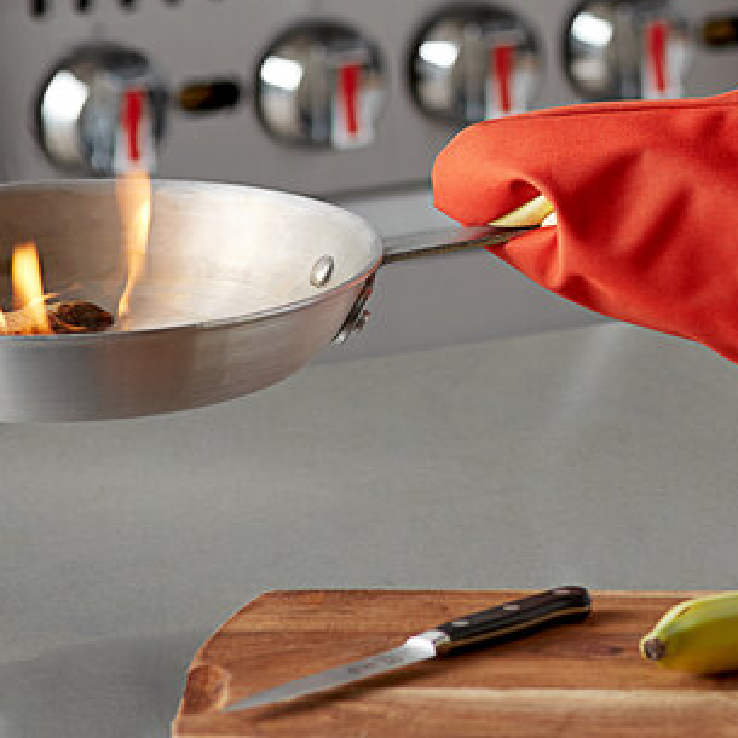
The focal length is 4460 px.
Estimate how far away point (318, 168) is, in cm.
294.8
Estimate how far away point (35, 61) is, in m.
2.825
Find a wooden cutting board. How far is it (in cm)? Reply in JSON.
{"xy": [695, 707], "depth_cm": 181.1}
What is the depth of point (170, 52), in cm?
286.3
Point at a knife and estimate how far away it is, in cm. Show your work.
Location: (439, 642)
Edges: (221, 710), (589, 594)
Apparent span = sqrt((589 - 221)^2 + (710 - 594)^2) = 386 px
True span: about 16.1 cm
Distance from the camera = focal length * true span / apparent span = 4460 * 16.1 / 386 = 186.0 cm
